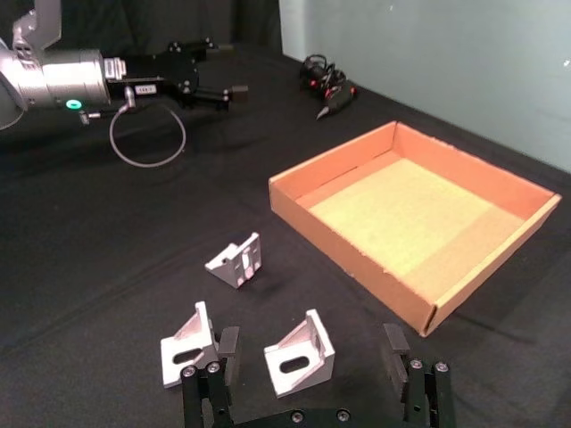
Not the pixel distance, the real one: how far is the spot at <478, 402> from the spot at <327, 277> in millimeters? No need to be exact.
141 mm
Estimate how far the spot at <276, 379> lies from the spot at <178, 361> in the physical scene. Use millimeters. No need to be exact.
73 mm
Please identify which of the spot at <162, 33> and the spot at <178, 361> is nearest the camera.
the spot at <178, 361>
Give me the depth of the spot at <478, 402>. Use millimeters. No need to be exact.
233 mm
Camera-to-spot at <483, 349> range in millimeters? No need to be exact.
260 mm
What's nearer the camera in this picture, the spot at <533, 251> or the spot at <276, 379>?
the spot at <276, 379>
